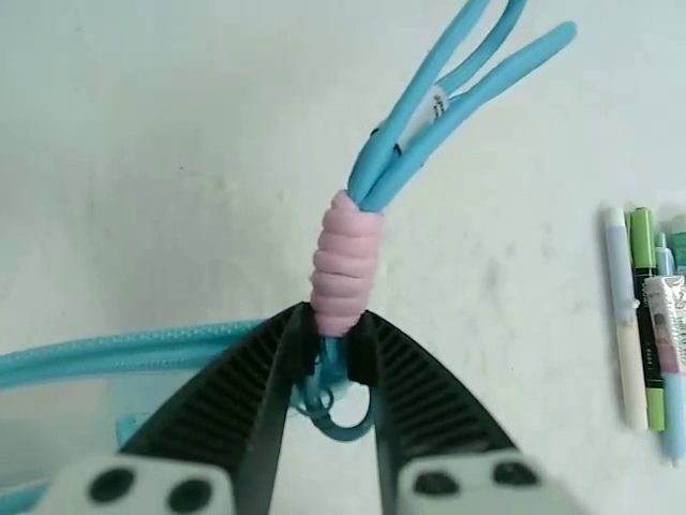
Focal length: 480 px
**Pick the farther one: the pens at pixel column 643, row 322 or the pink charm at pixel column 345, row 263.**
the pens

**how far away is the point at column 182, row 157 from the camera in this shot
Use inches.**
13.2 in

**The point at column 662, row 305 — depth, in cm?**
30.0 cm

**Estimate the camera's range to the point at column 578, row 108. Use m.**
0.332 m

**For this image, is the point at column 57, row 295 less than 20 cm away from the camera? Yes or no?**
no

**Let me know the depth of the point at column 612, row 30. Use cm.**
33.8 cm

